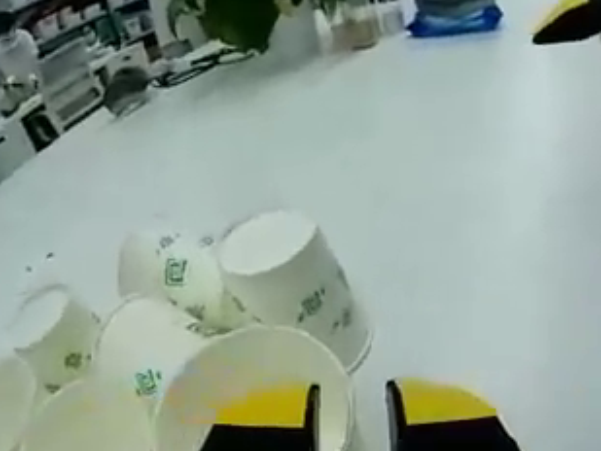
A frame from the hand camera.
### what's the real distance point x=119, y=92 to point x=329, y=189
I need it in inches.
Best guess: 28.0 inches.

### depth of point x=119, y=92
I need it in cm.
Depth: 85.2 centimeters.

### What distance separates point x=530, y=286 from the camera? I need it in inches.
About 8.6 inches from the camera.

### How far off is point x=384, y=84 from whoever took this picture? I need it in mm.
That's 538 millimeters.

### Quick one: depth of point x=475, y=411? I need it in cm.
I'd say 8.3 centimeters.

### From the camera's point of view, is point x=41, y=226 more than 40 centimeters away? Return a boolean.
true

